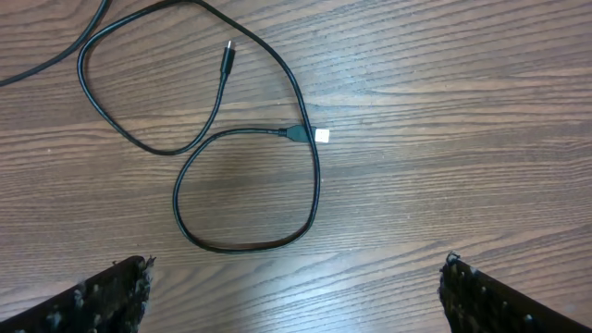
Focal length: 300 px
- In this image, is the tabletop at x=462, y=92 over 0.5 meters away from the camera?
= No.
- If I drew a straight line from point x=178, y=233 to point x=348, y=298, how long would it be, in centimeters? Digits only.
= 19
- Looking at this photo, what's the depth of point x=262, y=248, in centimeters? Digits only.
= 31
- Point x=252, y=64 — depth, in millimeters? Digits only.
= 287
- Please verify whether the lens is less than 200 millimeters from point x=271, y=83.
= No.
